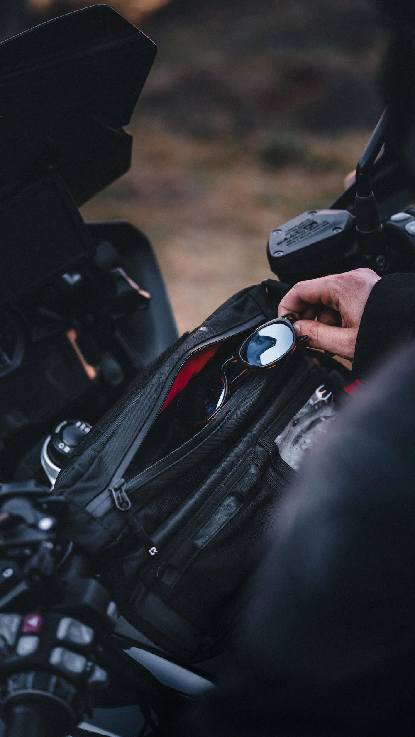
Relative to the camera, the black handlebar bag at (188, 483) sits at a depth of 57 centimeters.
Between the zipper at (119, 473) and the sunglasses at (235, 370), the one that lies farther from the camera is the sunglasses.
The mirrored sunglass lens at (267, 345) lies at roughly 61 centimeters from the camera.
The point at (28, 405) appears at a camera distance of 73 centimeters.
